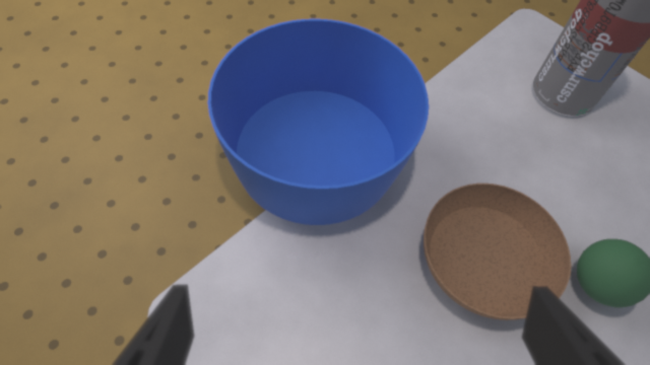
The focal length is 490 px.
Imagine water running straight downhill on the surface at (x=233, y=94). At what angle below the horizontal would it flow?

about 81 deg

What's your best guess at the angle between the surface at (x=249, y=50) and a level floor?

about 84 deg

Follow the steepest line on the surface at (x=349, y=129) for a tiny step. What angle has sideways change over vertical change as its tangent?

about 90 deg

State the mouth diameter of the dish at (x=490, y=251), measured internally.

about 9.1 centimeters

